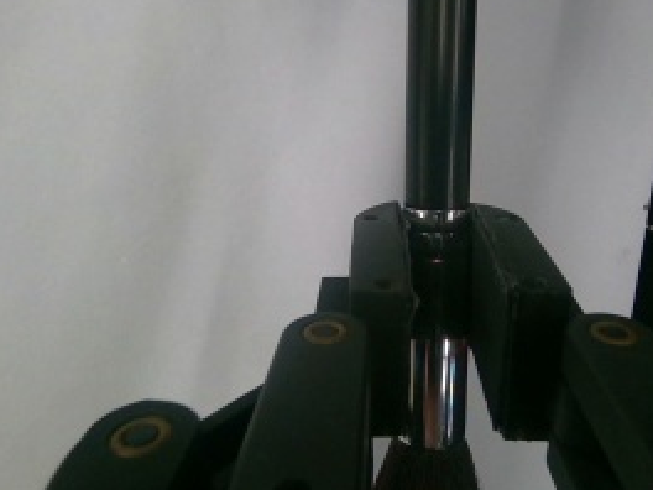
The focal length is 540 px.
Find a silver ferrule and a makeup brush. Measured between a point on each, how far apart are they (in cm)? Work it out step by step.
Silver ferrule: at (436, 355), depth ≈ 9.3 cm
Makeup brush: at (426, 486), depth ≈ 9.0 cm
Offset across the image ≈ 2.1 cm
Depth offset = 9.3 − 9.0 = 0.3 cm
Straight-line distance = √(offset across the image² + depth offset²) = √(2.1² + 0.3²) = 2.1 cm
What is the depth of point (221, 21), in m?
0.174
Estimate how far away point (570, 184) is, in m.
0.200
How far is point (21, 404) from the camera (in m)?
0.162
